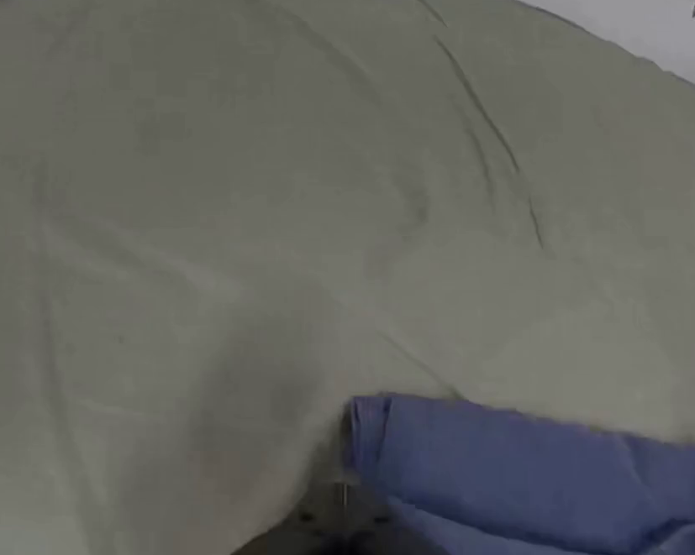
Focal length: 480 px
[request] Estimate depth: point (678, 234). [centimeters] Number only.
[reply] 39.9
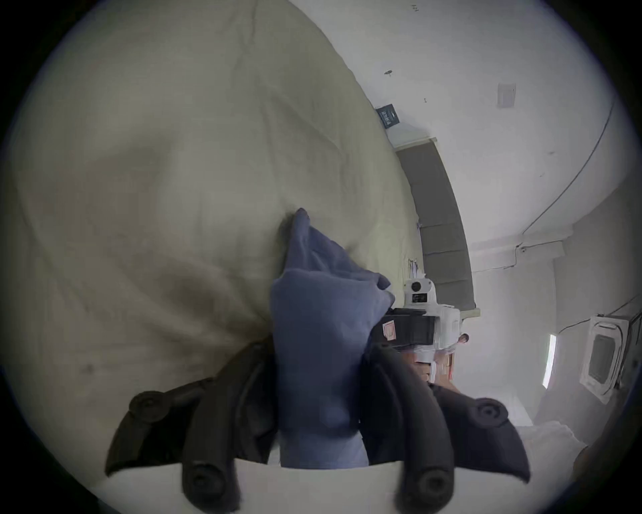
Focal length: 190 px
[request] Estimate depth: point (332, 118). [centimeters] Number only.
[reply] 22.1
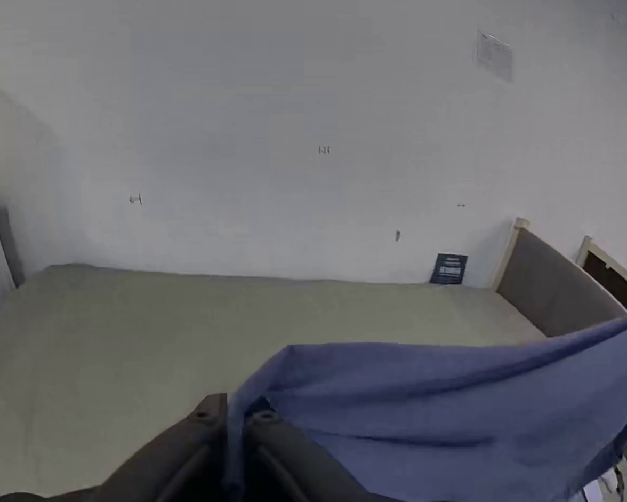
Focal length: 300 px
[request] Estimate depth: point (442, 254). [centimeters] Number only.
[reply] 126.1
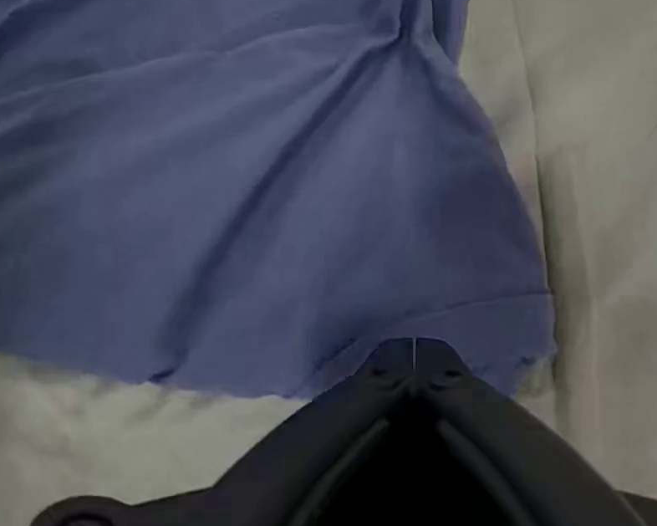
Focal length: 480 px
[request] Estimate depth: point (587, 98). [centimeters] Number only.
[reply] 17.0
